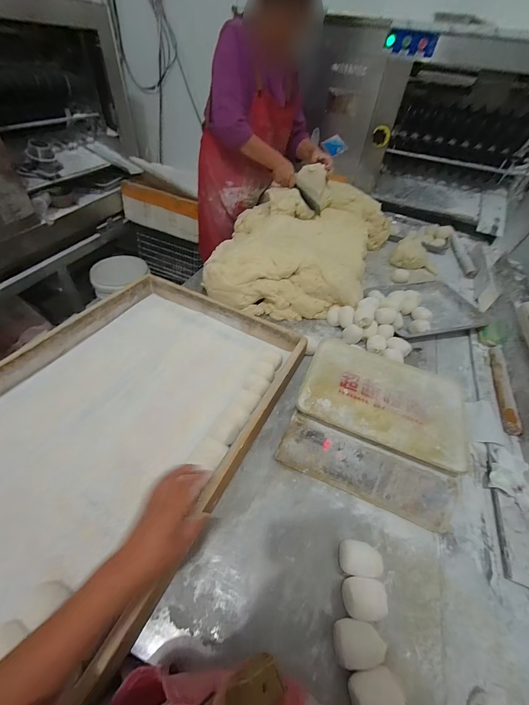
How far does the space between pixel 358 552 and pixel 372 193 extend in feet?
5.243

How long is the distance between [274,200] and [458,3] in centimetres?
154.0

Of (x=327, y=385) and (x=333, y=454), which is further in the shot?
(x=327, y=385)

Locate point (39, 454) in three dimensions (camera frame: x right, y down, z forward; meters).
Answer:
(-0.439, 0.198, 0.558)

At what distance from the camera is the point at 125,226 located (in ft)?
5.938

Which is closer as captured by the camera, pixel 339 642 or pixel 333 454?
pixel 339 642

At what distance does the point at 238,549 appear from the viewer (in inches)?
19.24

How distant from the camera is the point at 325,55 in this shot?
124.4 centimetres

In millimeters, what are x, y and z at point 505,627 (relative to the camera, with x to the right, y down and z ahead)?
(378, 430, 449)

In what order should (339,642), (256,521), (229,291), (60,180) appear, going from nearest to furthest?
1. (339,642)
2. (256,521)
3. (229,291)
4. (60,180)

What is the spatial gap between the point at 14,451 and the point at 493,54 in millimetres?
2109

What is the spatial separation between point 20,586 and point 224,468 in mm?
323

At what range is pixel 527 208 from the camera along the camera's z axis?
4.354 ft

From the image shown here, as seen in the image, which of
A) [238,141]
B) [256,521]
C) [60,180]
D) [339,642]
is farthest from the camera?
[60,180]

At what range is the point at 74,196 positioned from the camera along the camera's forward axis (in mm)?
1465

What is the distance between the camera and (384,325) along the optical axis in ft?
2.857

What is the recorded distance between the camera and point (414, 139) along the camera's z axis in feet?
4.822

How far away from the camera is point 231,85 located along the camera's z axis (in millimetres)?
1006

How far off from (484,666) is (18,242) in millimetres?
1913

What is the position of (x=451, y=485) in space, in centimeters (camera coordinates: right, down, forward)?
(34.3, 24.3, 52.6)

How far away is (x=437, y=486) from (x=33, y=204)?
1.808m

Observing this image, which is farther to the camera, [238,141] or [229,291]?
[238,141]

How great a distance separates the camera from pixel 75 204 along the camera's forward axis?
1.480m
